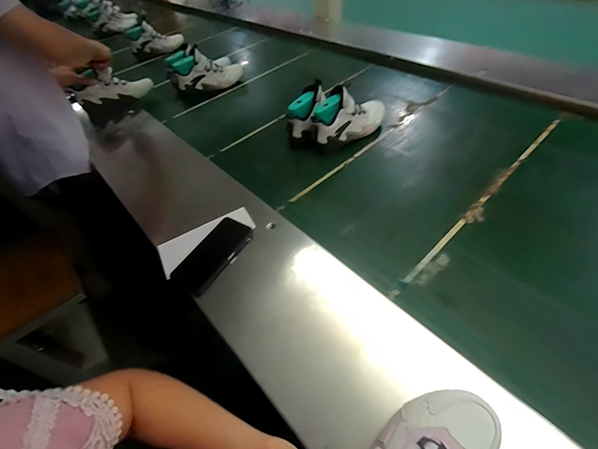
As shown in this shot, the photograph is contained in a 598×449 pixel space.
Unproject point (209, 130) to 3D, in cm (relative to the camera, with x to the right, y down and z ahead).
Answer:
(-34.0, -35.5, 114.4)

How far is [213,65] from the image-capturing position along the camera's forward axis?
1094 millimetres

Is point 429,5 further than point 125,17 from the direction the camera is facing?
Yes

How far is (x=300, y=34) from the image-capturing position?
1338mm

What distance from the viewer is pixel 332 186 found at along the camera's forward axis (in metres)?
0.739

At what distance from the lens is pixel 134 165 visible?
140.1 centimetres

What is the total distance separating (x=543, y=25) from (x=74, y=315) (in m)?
3.199

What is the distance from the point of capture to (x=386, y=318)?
1.591 ft

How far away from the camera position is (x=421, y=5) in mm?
2045

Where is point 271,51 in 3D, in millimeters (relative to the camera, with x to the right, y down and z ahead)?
(-130, -806, 1406)

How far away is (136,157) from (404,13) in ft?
6.531

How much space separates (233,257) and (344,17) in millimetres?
2034

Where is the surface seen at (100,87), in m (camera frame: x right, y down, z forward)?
(-0.667, -0.459, 1.012)

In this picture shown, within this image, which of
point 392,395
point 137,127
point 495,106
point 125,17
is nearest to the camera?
point 392,395

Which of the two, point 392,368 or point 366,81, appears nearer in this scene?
point 392,368

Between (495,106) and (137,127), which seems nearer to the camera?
(495,106)

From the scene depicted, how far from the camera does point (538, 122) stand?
78.2cm

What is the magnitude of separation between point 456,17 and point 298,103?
208.2cm

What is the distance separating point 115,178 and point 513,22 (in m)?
2.701

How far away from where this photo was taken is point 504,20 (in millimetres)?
2091

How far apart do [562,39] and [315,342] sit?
2713mm

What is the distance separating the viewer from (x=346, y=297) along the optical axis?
19.96 inches

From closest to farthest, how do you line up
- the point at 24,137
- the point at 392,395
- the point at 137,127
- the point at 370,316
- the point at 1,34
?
the point at 392,395, the point at 370,316, the point at 1,34, the point at 24,137, the point at 137,127
